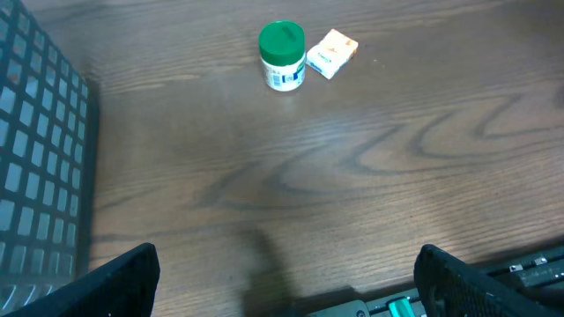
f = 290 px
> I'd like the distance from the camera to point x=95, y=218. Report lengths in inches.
15 in
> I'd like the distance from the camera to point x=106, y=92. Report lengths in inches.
19 in
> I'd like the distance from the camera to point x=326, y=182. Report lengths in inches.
16 in
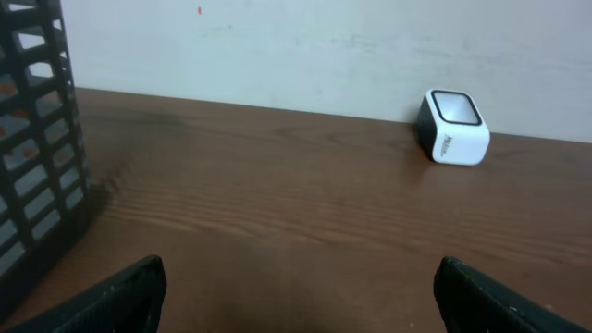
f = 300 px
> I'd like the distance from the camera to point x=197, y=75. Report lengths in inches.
22 in
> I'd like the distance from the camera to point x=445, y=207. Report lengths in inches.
15 in
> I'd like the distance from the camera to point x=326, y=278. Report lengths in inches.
11 in
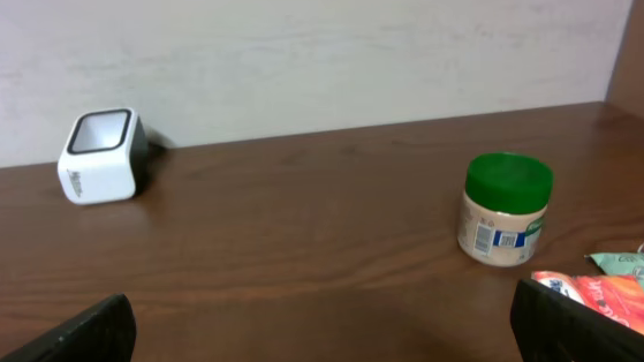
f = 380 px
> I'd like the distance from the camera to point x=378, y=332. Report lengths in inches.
11 in
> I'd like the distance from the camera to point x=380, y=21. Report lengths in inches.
20 in
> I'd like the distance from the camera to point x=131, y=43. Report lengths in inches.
20 in
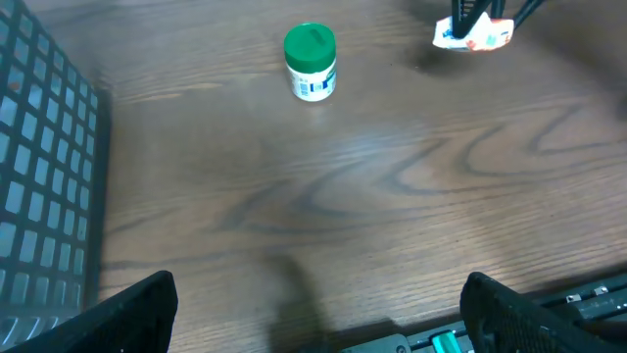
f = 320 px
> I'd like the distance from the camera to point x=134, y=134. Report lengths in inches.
18 in
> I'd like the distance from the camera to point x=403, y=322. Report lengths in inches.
13 in
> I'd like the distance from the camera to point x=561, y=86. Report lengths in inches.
18 in
